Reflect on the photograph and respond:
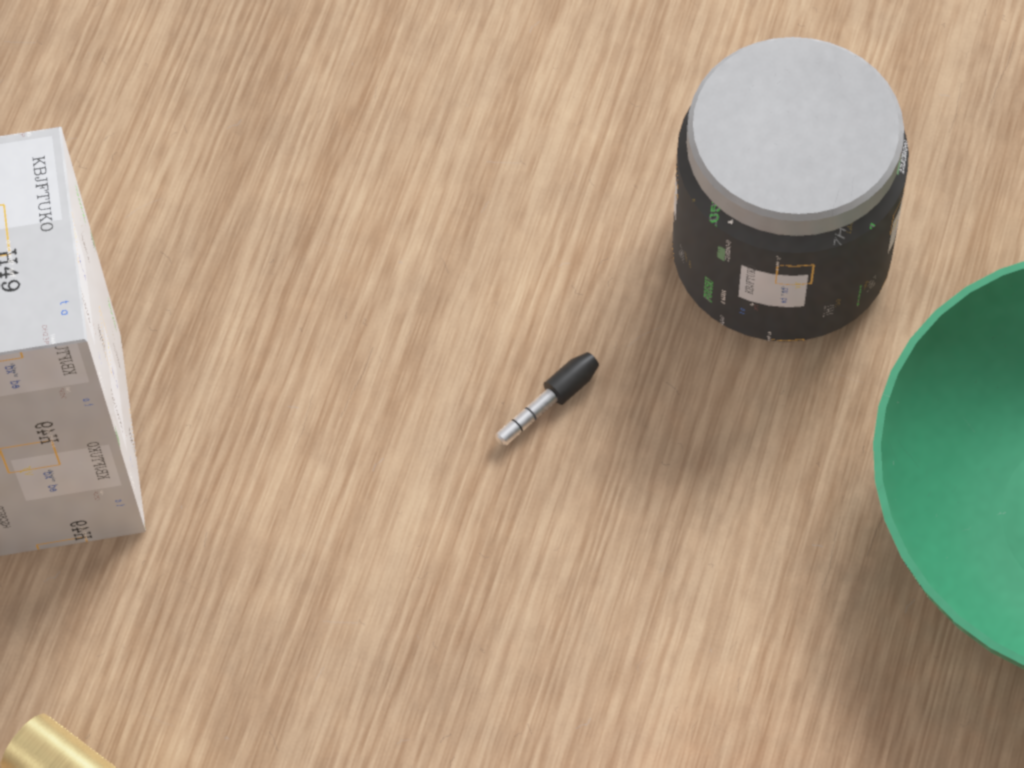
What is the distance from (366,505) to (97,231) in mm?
170

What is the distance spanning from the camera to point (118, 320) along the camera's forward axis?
4.101 ft

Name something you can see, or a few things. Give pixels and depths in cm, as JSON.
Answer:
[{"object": "plug", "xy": [552, 394], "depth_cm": 122.1}]

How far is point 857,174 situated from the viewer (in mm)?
1161

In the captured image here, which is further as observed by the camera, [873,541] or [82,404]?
[873,541]

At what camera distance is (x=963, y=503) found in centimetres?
119.7

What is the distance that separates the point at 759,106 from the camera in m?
1.18

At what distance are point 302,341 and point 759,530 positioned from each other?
0.660 ft

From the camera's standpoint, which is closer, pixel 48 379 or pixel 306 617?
pixel 48 379

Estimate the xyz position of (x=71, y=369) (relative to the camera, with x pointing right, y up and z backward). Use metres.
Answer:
(-0.155, 0.005, -1.080)

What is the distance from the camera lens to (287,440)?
1224mm

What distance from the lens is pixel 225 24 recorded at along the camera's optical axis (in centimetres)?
131.5

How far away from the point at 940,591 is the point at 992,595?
33mm

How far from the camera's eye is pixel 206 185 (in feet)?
4.20

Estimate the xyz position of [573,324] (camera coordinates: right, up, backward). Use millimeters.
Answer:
(25, 24, -1245)

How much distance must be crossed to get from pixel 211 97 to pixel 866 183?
0.982 ft

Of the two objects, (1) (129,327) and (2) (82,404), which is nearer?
(2) (82,404)

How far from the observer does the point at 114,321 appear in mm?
1222
